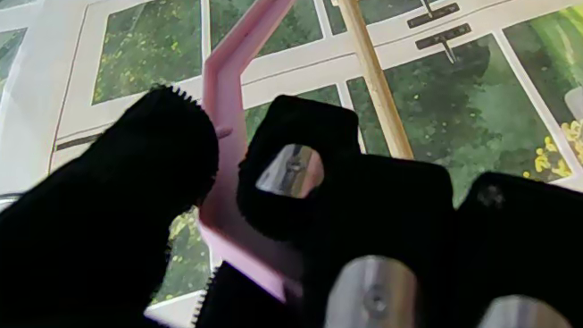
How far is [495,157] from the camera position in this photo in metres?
0.53

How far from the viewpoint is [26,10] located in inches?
32.57

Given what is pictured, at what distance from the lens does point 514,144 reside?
1.731 feet

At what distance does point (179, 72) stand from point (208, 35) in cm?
7.3

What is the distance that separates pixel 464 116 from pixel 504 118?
0.146 feet

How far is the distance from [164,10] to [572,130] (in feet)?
1.96

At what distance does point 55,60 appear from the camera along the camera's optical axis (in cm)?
75.5

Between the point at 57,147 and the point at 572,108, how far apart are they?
0.64 m

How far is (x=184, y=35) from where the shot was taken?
724mm

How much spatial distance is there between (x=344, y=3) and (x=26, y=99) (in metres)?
0.55

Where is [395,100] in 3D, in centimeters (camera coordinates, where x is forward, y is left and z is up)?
(59.1, -13.0, 7.9)

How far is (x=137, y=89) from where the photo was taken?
694 mm

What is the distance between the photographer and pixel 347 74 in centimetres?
63.2

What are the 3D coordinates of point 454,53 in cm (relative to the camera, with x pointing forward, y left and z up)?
(59.8, -20.9, 14.2)

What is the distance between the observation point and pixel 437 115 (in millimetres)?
566

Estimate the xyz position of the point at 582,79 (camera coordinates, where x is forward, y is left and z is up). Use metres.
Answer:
(0.539, -0.341, 0.099)

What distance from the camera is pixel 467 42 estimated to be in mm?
601

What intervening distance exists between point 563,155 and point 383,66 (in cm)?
23.7
